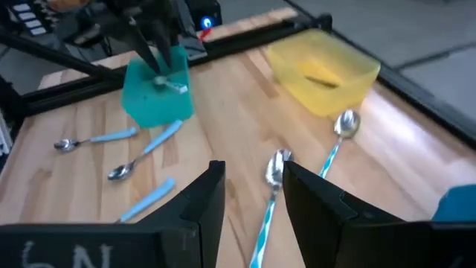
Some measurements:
Should the TCP slide left or right to align with the spoon at <283, 155>? Answer in a sentence.
Answer: With respect to the fingers, the spoon at <283, 155> is located on the right.
Along the gripper's pointing direction, how far is the fingertip plane from the spoon at <283, 155>? Answer in a sentence.
Answer: In the pointing direction, the distance still to close between the jaws and the spoon at <283, 155> is 22.6 cm.
